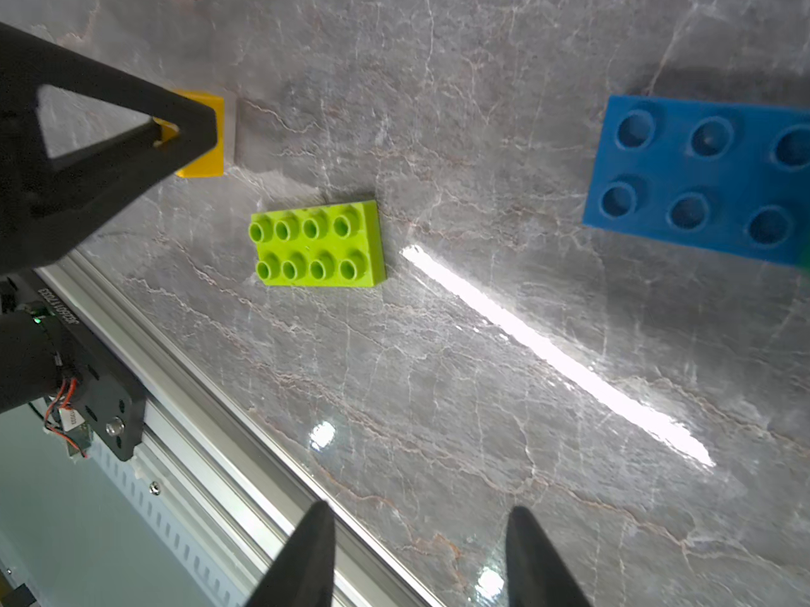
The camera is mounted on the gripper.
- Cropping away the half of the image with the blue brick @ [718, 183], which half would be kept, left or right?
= left
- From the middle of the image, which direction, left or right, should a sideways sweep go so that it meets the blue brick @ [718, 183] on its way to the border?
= right
